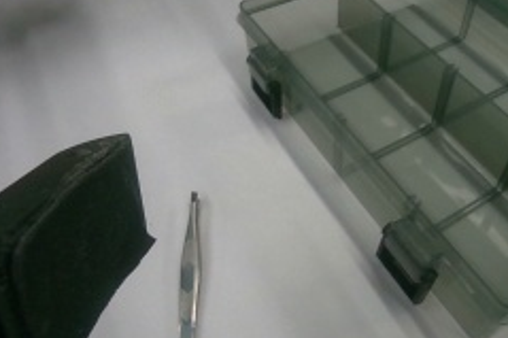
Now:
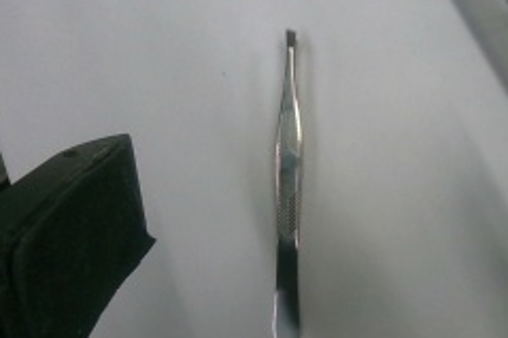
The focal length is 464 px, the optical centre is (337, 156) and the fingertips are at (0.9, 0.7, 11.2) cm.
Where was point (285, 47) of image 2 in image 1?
[190, 202]
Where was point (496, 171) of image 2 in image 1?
[332, 265]
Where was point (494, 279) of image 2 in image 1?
[336, 336]
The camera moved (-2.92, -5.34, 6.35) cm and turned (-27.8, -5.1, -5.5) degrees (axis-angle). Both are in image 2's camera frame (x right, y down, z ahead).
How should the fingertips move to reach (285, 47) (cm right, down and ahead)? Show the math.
Same point in image 1: (190, 202)
Lens distortion: small
With the camera's turn undone = (190, 202) rotated by (27.8, 5.1, 5.5) degrees = (233, -45)
Shift in y = -45 − 47 = -92 px
Pixels from centre = -45 − 156 = -201 px
Depth = (focal length × move down − pixels from centre × move ahead) / shift = (464 × (-5.34) − (-201) × 6.35) / (-92) = (-2477.76 − (-1276.35)) / (-92) = -1201.41 / (-92) = 13.1 cm
Right of the camera = (x − centre x) × depth / focal length = (285 − 337) × 13.1 / 464 = -1.5 cm
Down from the camera = (y − centre y) × depth / focal length = (47 − 156) × 13.1 / 464 = -3.1 cm
From the fingertips = (right, down, depth) − fingertips = (-1.5, -3.1, 13.1) − (0.9, 0.7, 11.2) = (-2.4, -3.8, 1.9) cm
Would the fingertips close on that exact spot? no
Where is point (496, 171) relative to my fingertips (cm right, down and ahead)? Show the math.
Same point in image 1: (332, 265)
Lens distortion: small
With the camera's turn undone = (332, 265) rotated by (27.8, 5.1, 5.5) degrees = (375, 37)
Shift in y = 37 − 171 = -134 px
Pixels from centre = 37 − 156 = -119 px
Depth = (focal length × move down − pixels from centre × move ahead) / shift = (464 × (-5.34) − (-119) × 6.35) / (-134) = (-2477.76 − (-755.65)) / (-134) = -1722.11 / (-134) = 12.9 cm
Right of the camera = (x − centre x) × depth / focal length = (496 − 337) × 12.9 / 464 = 4.4 cm
Down from the camera = (y − centre y) × depth / focal length = (171 − 156) × 12.9 / 464 = 0.4 cm
From the fingertips = (right, down, depth) − fingertips = (4.4, 0.4, 12.9) − (0.9, 0.7, 11.2) = (3.5, -0.3, 1.7) cm
Would the fingertips close on that exact spot? no
